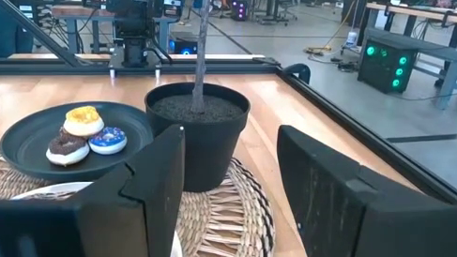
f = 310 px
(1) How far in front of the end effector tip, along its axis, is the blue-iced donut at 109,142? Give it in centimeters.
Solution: 25.5 cm
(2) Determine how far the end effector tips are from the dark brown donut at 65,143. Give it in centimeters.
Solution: 33.6 cm
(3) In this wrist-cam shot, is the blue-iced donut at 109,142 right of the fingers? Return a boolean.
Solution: false
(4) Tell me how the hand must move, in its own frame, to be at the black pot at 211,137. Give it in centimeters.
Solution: 0.1 cm right, 9.5 cm down, 18.2 cm forward
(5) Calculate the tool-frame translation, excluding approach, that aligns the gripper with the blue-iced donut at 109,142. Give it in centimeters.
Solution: 12.8 cm left, 14.2 cm down
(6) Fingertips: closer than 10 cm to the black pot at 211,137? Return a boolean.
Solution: false
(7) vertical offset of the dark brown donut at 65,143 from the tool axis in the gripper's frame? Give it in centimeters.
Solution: 14.0 cm down
